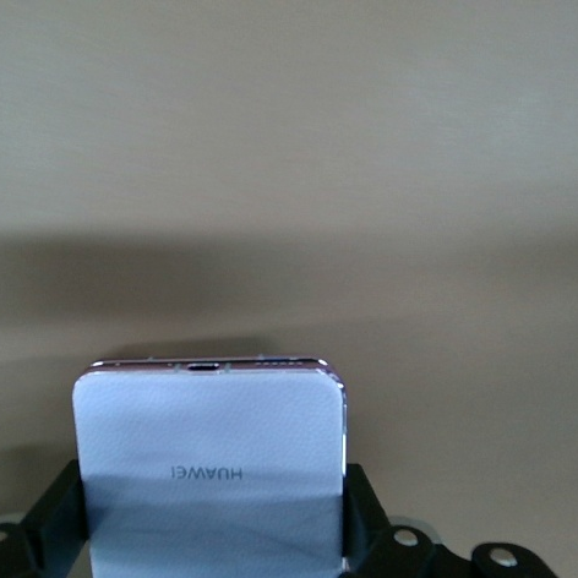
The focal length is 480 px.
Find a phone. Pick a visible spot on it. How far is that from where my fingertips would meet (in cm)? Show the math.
Where the fingertips would meet: at (215, 478), depth ≈ 16.4 cm
Phone: at (212, 458), depth ≈ 13.4 cm
Ahead = object depth − fingertip depth = 13.4 − 16.4 = -3.0 cm
Right of the fingertips ≈ 0.1 cm
Down from the fingertips ≈ -1.7 cm
Distance = √(ahead² + right² + down²) = √((-3.0)² + 0.1² + (-1.7)²) = 3.4 cm
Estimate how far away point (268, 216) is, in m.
0.172
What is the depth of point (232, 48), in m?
0.155
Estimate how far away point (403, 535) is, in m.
0.108
